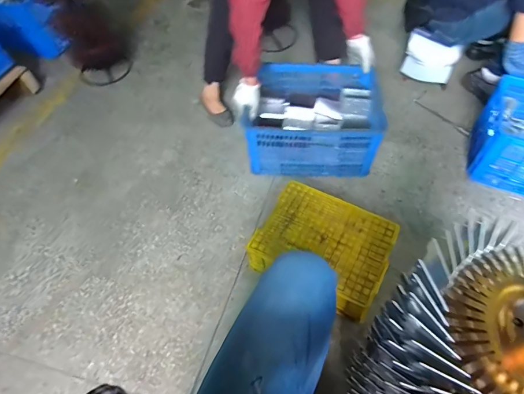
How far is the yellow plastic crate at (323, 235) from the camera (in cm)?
106.5
